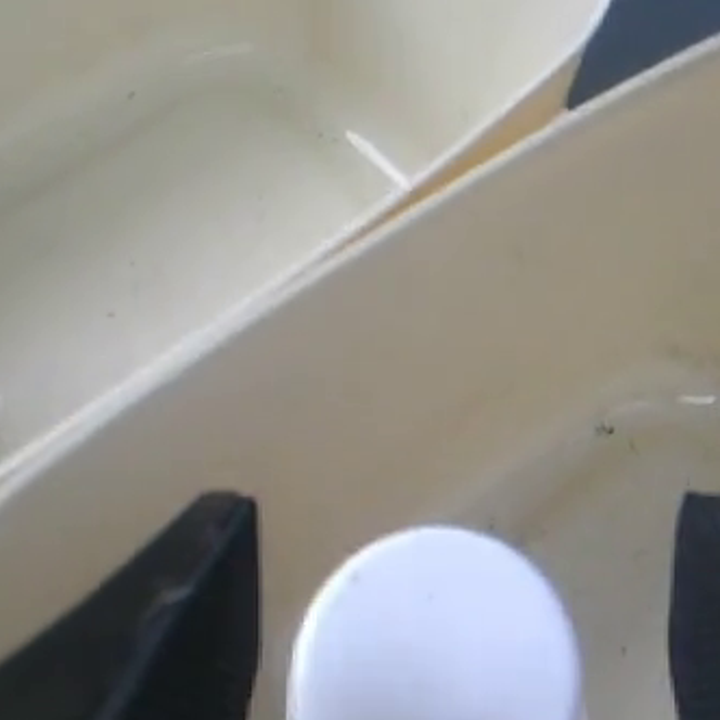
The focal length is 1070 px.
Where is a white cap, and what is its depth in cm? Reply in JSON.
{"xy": [432, 677], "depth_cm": 14.4}
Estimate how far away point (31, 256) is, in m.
0.337
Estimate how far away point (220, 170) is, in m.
0.359
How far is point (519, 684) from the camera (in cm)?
14.5
